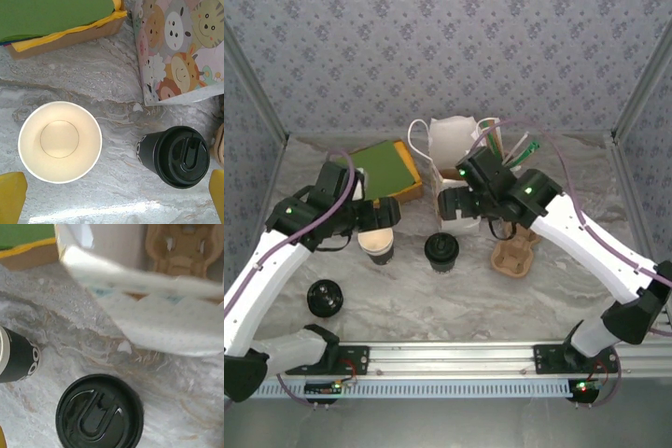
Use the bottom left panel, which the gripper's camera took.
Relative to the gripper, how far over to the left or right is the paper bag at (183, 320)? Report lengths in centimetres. It's 3.6 centimetres right.
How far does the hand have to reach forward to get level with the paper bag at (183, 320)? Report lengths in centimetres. The paper bag at (183, 320) is 10.1 centimetres ahead.
